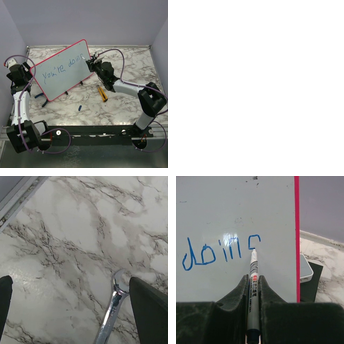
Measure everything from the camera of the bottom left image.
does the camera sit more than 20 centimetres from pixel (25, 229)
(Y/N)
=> Y
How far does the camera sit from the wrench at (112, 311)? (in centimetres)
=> Approximately 34.3 centimetres.
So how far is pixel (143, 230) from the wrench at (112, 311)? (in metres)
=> 0.161 metres
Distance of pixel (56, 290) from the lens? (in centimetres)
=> Looks like 32.6 centimetres.
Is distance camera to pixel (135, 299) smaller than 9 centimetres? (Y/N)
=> N
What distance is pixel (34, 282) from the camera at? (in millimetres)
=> It's roughly 319 millimetres from the lens.
